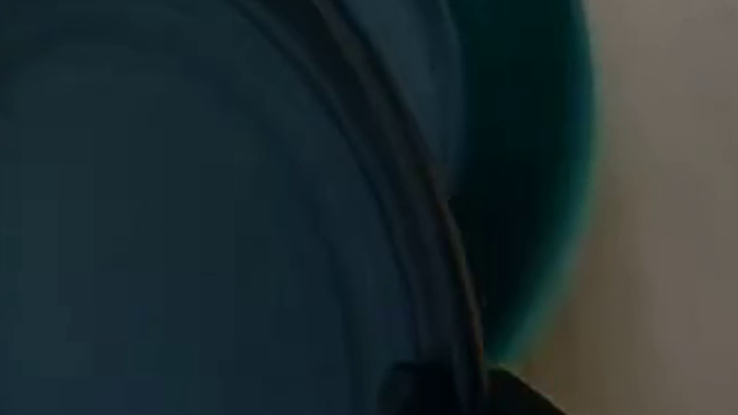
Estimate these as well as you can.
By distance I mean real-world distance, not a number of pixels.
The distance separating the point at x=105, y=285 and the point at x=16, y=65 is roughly 2.1 inches.
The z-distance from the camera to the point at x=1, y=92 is 6.6 inches.
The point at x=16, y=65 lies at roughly 6.5 inches from the camera.
